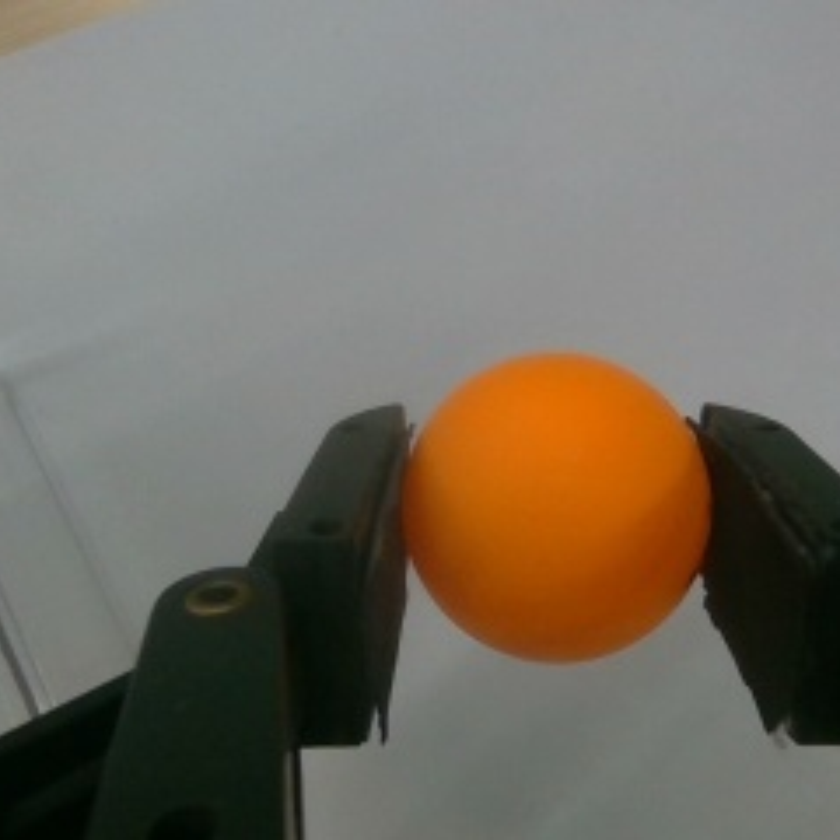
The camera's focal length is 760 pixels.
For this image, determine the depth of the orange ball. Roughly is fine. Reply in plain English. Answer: The distance between the lens and the orange ball is 8 centimetres.
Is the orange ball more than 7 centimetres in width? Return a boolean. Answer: False
